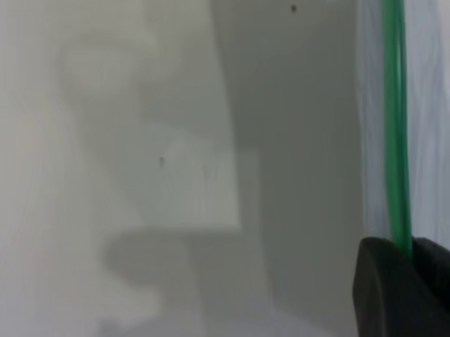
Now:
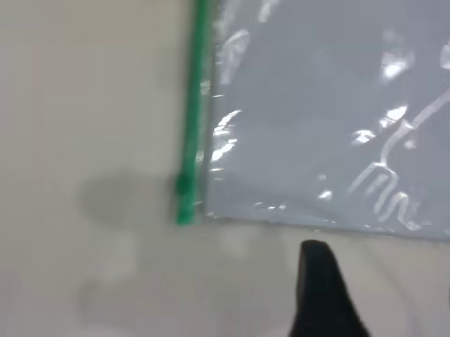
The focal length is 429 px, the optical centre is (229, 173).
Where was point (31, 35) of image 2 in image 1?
out of view
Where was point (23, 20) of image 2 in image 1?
out of view
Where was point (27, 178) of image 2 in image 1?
out of view
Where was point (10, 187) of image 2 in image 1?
out of view
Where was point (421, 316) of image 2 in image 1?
out of view
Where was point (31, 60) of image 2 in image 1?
out of view
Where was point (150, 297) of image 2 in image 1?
out of view
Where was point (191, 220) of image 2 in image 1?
out of view
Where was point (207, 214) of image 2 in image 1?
out of view
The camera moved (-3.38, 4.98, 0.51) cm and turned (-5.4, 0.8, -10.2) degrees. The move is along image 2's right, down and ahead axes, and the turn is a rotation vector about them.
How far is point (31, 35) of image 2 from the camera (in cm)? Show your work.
Same point in image 1: out of view, so can't triangulate
Depth by eye ≈ 26.5 cm
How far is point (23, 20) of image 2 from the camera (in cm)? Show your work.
Same point in image 1: out of view, so can't triangulate
Depth by eye ≈ 26.4 cm
